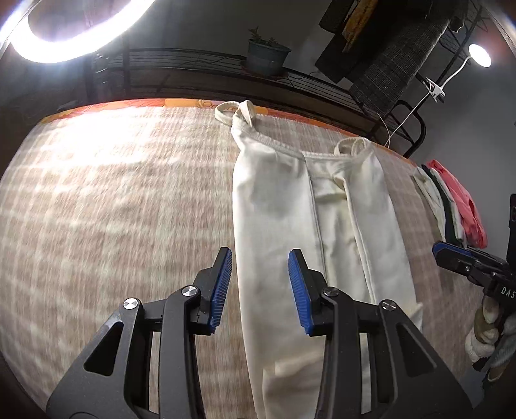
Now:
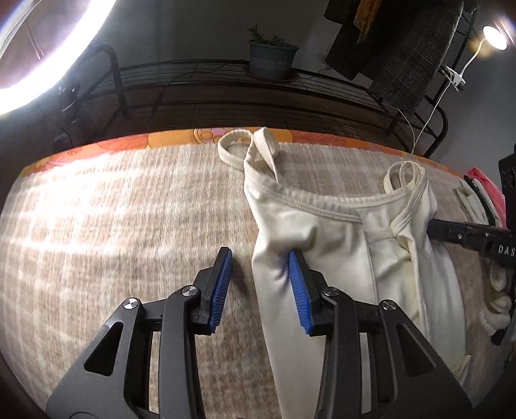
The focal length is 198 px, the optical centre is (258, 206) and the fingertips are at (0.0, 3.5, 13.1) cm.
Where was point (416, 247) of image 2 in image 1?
[349, 187]
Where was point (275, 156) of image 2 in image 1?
[252, 119]
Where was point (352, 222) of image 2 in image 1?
[298, 158]
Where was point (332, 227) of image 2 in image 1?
[285, 160]
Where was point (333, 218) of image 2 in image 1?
[285, 153]
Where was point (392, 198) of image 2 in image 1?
[337, 157]
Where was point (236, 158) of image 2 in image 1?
[227, 117]
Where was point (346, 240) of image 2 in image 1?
[294, 168]
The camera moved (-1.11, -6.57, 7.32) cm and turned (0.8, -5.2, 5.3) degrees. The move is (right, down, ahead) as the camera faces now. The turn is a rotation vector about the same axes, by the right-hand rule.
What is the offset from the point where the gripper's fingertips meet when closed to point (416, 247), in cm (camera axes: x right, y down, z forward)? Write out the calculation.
In image 1: (349, 187)
Lens distortion: too large to triangulate
Estimated depth ≈ 13.9 cm
Right of the camera ≈ 14.8 cm
Down from the camera ≈ 3.9 cm
Offset = (right, down, depth) - fingertips = (14.8, 3.9, 13.9) - (0.0, 3.5, 13.1) = (14.8, 0.4, 0.8) cm
If I closed now, would that point be between the fingertips? no
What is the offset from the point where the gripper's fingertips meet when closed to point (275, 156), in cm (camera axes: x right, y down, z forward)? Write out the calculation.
In image 1: (252, 119)
Lens distortion: too large to triangulate
Estimated depth ≈ 16.7 cm
Right of the camera = (x - centre x) · depth / focal length = (275 - 258) · 16.7 / 198 = 1.4 cm
Down from the camera = (y - centre y) · depth / focal length = (156 - 206) · 16.7 / 198 = -4.2 cm
Offset = (right, down, depth) - fingertips = (1.4, -4.2, 16.7) - (0.0, 3.5, 13.1) = (1.4, -7.7, 3.6) cm
If I closed now, would that point be between the fingertips? no
